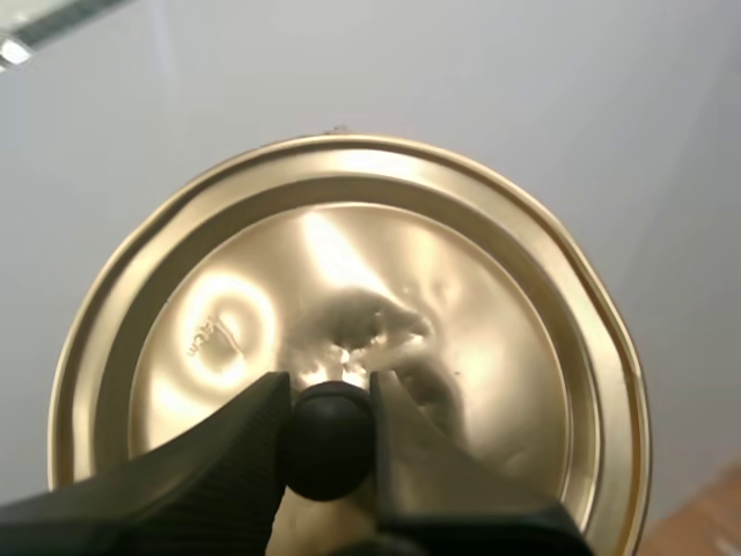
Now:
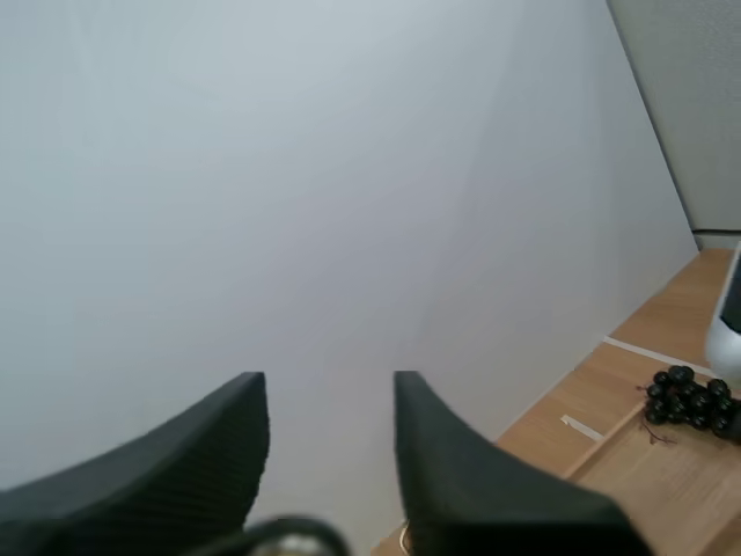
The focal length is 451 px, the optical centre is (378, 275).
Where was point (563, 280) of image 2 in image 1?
[719, 352]
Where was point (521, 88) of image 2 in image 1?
[715, 117]
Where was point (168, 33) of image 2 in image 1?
[287, 45]
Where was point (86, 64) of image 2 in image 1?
[182, 88]
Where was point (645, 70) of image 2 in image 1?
out of view
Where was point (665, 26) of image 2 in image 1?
out of view
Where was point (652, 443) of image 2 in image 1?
out of view
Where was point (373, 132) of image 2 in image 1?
[528, 176]
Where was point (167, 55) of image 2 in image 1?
[283, 75]
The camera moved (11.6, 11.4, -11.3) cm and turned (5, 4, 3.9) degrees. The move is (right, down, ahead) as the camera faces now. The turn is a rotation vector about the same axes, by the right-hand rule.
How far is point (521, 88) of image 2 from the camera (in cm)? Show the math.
In image 1: (715, 117)
Lens distortion: small
Corrected for the turn = (715, 117) rotated by (-5, -4, -3.9) degrees = (651, 146)
Shift in x = 651 - 521 = 130 px
Pixels from centre = 651 - 378 = 273 px
Depth = (focal length * move right - pixels from centre * move ahead) / shift = (451 * 11.6 - 273 * (-11.3)) / 130 = (5231.6 - (-3084.9)) / 130 = 8316.5 / 130 = 64.0 cm
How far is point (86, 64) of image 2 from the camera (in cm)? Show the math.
In image 1: (182, 88)
Lens distortion: small
Corrected for the turn = (182, 88) rotated by (-5, -4, -3.9) degrees = (139, 142)
Shift in y = 142 - 64 = 78 px
Pixels from centre = 142 - 275 = -133 px
Depth = (focal length * move down - pixels from centre * move ahead) / shift = (451 * 11.4 - (-133) * (-11.3)) / 78 = (5141.4 - 1502.9) / 78 = 3638.5 / 78 = 46.6 cm
